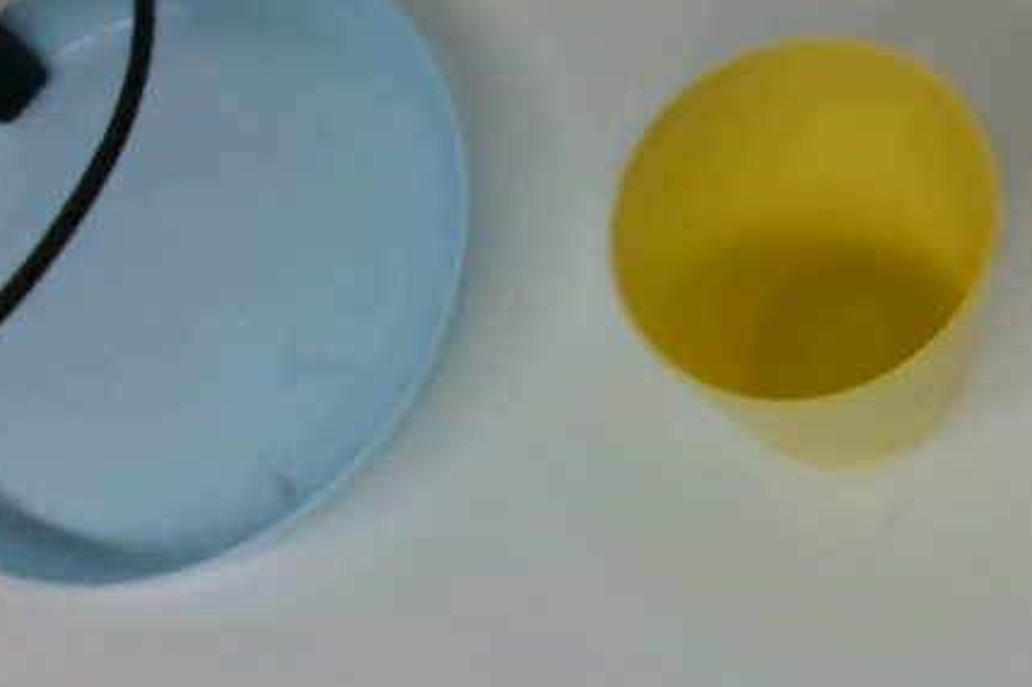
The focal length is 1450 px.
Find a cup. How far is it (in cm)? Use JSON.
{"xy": [806, 244], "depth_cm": 35.6}
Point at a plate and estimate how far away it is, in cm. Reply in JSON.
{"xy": [177, 271], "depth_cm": 41.5}
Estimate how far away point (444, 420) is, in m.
0.386
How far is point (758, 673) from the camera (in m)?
0.351
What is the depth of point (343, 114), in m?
0.414
